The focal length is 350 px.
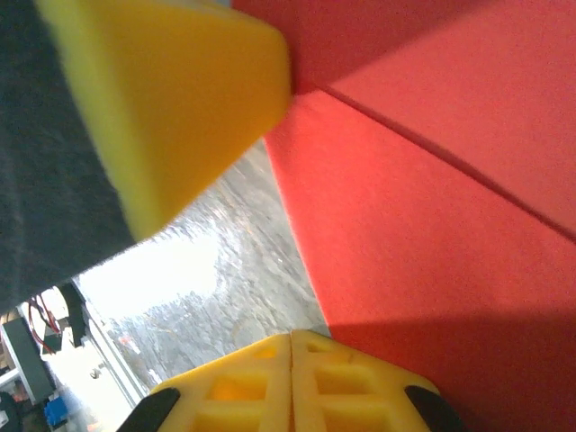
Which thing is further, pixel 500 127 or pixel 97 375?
pixel 97 375

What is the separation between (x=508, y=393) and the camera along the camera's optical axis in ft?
0.187

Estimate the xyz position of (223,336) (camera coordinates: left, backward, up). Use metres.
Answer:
(0.023, -0.123, -0.042)

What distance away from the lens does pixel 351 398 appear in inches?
2.38

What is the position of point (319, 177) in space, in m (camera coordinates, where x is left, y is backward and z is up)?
(-0.006, -0.071, 0.008)

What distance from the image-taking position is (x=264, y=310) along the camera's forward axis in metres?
0.100

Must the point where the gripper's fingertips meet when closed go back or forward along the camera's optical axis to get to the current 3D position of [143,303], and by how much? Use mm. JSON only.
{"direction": "forward", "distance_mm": 78}

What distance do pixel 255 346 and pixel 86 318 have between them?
25.9 centimetres

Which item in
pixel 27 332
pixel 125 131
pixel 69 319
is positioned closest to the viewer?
pixel 125 131

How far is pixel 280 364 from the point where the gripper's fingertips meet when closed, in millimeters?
22

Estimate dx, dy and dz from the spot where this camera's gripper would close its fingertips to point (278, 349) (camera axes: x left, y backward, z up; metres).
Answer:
(0.003, 0.014, 0.005)

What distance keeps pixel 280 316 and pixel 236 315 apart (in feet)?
0.073

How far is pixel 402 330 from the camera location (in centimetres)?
6.8

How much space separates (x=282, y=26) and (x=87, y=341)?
1.091ft

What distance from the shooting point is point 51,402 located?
1.962 feet

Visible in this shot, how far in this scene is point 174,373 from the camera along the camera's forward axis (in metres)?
0.172

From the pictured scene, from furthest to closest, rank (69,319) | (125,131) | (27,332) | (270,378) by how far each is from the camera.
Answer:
(27,332) → (69,319) → (270,378) → (125,131)

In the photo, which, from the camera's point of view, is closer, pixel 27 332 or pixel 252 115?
pixel 252 115

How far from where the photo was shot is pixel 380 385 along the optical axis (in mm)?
64

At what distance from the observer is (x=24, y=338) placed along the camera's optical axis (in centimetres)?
63.3

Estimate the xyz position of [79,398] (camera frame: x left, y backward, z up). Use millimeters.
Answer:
(271, -449, -235)

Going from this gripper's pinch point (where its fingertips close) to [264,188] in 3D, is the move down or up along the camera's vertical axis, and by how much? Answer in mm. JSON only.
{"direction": "up", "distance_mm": 42}

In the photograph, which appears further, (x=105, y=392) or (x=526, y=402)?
(x=105, y=392)

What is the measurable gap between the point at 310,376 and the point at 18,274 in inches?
2.06

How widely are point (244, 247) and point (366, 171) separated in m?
0.046

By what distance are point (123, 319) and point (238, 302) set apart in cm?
13.1

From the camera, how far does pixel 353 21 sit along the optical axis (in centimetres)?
5.7
